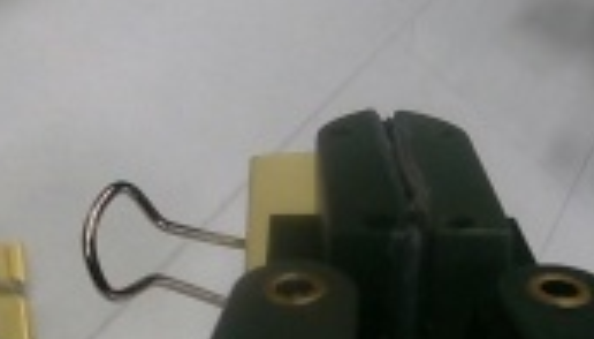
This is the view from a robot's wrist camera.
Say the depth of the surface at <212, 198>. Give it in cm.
22.0 centimeters
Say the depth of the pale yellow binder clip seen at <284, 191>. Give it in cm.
11.6 centimeters
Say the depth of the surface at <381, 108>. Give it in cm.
27.2 centimeters
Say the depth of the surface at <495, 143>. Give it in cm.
28.9 centimeters
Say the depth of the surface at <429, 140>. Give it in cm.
11.6 centimeters
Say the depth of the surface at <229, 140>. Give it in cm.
23.5 centimeters
